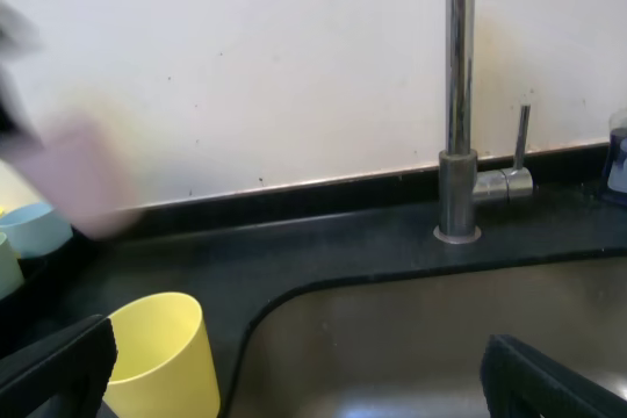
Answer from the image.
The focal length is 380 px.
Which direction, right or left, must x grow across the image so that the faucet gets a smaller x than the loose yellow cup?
left
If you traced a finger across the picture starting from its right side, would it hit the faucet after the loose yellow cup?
no
